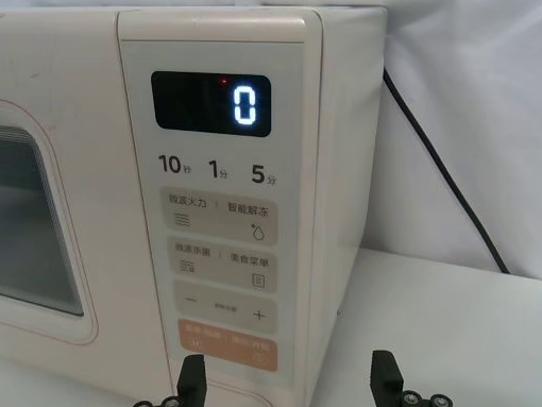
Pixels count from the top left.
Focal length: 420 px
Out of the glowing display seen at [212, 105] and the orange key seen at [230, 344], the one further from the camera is the orange key.
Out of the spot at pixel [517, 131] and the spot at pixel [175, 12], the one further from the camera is the spot at pixel [517, 131].
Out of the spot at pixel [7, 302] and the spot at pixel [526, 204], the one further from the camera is the spot at pixel [526, 204].
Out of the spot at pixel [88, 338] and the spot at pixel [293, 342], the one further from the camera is the spot at pixel [88, 338].
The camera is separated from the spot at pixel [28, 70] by 19.9 cm.
